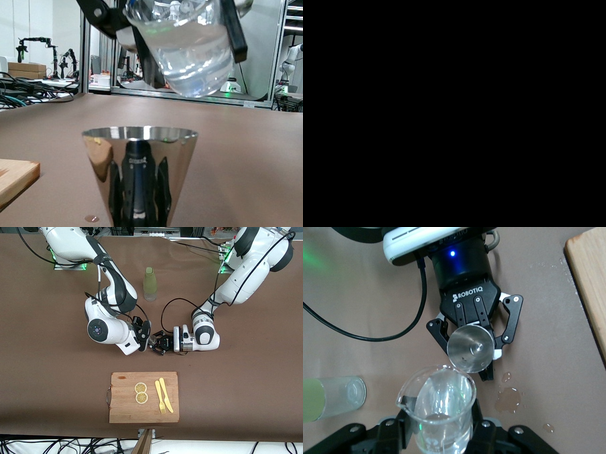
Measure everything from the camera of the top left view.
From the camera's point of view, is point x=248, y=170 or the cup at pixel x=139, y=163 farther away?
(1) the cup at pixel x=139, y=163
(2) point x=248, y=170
(2)
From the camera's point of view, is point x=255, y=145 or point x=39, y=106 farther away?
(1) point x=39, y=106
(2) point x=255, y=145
(1)
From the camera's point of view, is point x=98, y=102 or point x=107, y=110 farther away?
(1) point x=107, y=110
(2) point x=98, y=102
(2)
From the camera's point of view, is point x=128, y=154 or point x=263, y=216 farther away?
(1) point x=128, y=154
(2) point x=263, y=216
(2)
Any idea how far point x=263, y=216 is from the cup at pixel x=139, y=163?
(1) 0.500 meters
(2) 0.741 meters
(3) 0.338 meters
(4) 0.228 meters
(4)
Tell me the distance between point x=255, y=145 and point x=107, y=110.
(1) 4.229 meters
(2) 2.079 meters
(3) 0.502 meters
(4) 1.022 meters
(3)
